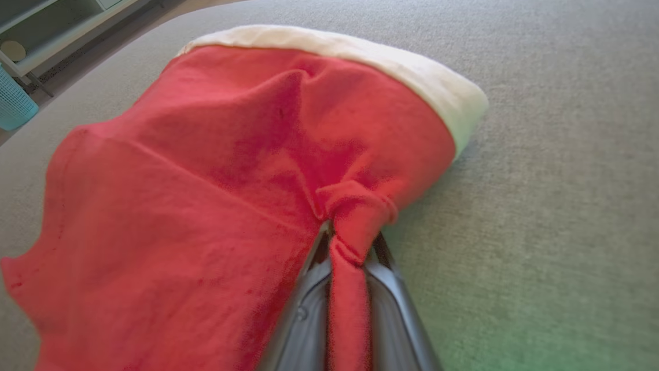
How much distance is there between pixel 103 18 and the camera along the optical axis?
166.0 centimetres

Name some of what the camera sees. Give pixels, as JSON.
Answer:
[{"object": "small blue bin", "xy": [0, 95]}]

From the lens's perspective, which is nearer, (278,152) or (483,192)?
(483,192)

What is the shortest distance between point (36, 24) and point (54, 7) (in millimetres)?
128

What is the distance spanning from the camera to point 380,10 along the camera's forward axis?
8.22 inches

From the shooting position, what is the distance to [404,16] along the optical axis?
191 mm

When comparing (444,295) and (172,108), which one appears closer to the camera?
(444,295)

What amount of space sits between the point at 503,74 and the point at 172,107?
144mm

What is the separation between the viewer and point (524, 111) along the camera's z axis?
0.11 meters

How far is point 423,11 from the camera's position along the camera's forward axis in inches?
7.48

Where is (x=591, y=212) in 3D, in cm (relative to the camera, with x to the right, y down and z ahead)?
(8.1, 0.8, 8.1)

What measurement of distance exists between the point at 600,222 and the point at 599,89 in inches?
2.46

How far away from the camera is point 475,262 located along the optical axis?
0.276 ft

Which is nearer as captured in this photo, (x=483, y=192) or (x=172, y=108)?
(x=483, y=192)

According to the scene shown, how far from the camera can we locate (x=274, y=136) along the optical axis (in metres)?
0.12

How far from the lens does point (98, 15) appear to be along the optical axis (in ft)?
5.41

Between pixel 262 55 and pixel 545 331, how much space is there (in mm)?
142

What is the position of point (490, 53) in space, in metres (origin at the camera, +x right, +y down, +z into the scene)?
(0.080, -0.065, 0.139)
